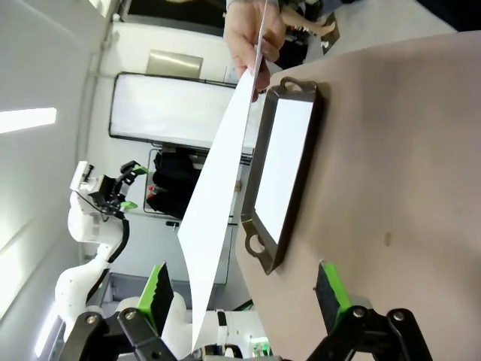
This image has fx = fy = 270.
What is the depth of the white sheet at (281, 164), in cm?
61.6
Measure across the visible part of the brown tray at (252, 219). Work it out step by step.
Actual span ≈ 39.7 cm
Edge pixels: (259, 261), (300, 81)
Span in the image = √((300 - 259)² + (261 - 81)²) = 185 px
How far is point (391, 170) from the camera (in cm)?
27.9
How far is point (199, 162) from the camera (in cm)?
422.8
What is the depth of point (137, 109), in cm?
378.5
